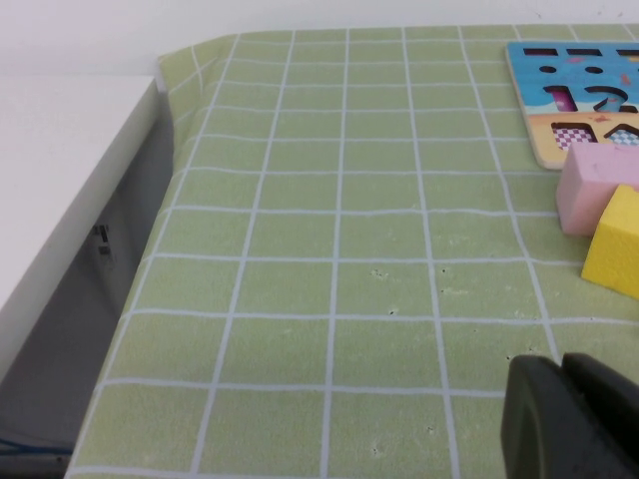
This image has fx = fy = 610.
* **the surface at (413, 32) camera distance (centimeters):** 54.5
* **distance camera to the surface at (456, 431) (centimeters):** 23.2
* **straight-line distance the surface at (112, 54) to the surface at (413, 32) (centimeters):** 29.0
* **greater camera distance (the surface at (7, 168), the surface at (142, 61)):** surface at (142, 61)
